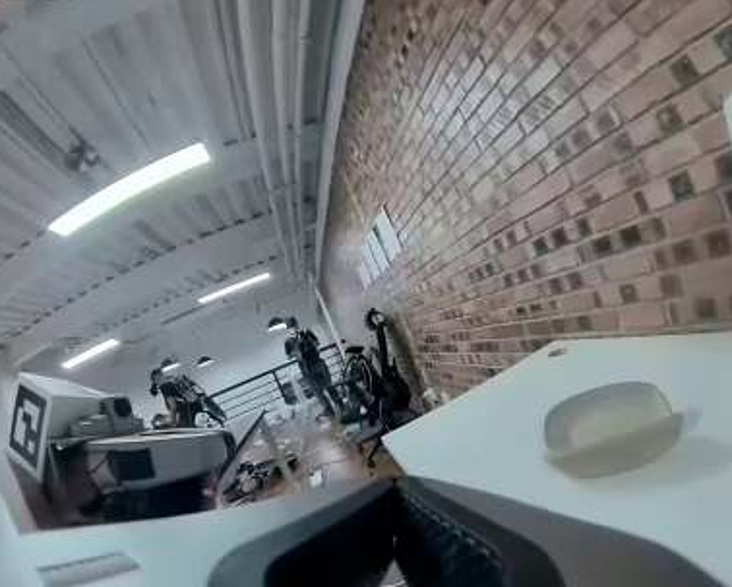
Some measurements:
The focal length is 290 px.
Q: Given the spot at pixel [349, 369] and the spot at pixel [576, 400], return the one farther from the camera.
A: spot at pixel [349, 369]
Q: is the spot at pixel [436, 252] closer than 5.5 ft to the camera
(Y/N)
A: Y
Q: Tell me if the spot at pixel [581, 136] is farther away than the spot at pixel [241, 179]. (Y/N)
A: N
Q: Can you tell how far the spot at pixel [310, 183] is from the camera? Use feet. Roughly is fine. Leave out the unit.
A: 11
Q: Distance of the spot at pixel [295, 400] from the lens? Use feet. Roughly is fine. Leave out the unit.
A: 13
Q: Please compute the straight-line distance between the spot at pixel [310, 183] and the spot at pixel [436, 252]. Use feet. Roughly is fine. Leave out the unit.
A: 8
